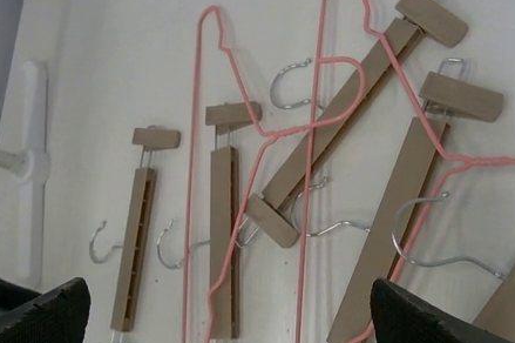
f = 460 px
Q: If this photo were converted to a disparity image with closer points shown lighter, which would be lighter, the wooden bar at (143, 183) or the silver hook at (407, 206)?
A. the silver hook B. the wooden bar
A: A
Q: If the aim is to nudge the wooden bar so it ends up nearer the silver hook, should the gripper contact the wooden bar on its left or right side from the camera's perspective?
A. left B. right
A: A
Q: If the silver hook were moved to the opposite side of the gripper, would it then be to the left of the gripper from the camera's view?
A. no B. yes
A: B
Q: Turning the image 90 degrees clockwise, in which half would the wooden bar land, bottom or top?
A. top B. bottom
A: A
